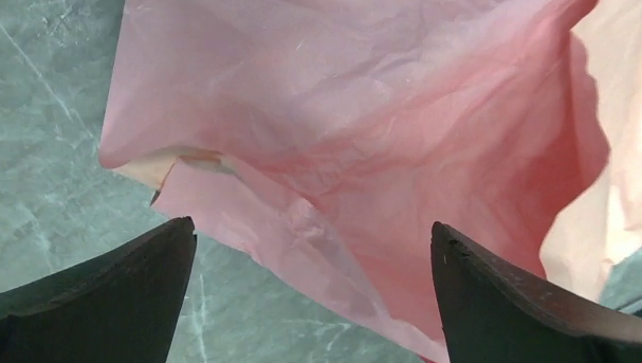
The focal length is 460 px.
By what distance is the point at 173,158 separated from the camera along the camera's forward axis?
213 mm

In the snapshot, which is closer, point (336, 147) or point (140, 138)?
point (140, 138)

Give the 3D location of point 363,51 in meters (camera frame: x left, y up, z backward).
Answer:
(-0.020, 0.062, -0.217)

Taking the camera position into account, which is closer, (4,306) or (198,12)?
(4,306)

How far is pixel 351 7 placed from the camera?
207 mm

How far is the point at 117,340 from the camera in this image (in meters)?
0.099

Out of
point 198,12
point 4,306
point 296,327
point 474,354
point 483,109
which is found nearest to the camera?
point 4,306

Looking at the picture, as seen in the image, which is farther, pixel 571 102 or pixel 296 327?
pixel 296 327

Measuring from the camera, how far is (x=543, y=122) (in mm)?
260

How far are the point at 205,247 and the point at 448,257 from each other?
153 mm

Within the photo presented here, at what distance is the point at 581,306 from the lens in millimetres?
81

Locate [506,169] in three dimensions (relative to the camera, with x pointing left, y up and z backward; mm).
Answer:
(-111, 7, -270)

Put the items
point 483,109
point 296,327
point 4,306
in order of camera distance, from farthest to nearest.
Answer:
point 296,327 > point 483,109 > point 4,306

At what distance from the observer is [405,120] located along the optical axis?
0.784ft

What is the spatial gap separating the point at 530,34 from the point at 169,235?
0.673 ft

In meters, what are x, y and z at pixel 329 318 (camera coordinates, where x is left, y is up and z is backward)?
(-0.006, -0.086, -0.289)

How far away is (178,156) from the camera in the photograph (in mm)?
213

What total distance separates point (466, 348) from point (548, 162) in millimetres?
193

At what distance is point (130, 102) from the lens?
0.201 metres

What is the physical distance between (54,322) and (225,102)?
5.82 inches

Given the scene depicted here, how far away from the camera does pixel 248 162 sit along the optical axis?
0.220 m

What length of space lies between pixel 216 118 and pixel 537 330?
0.173 metres

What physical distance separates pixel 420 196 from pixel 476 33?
0.306 feet
